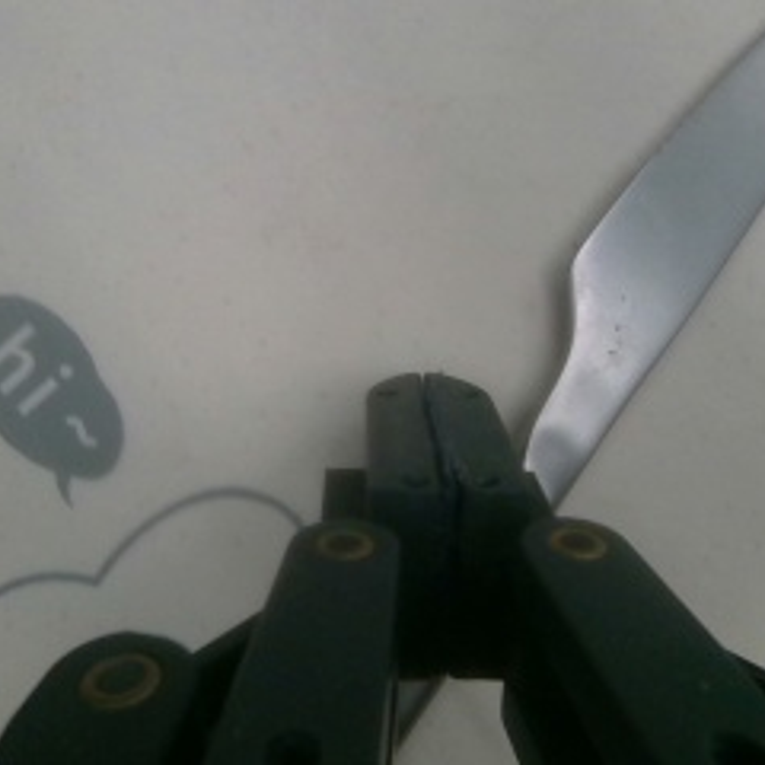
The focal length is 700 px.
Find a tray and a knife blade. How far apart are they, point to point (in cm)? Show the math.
Tray: pixel (167, 164), depth ≈ 11.2 cm
Knife blade: pixel (677, 240), depth ≈ 11.6 cm
Gap in the image plane ≈ 8.5 cm
Depth gap = 11.6 − 11.2 = 0.4 cm
Straight-line distance = √(gap in the image plane² + depth gap²) = √(8.5² + 0.4²) = 8.5 cm
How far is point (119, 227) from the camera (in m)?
0.11
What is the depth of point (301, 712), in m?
0.05
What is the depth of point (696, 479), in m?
0.12
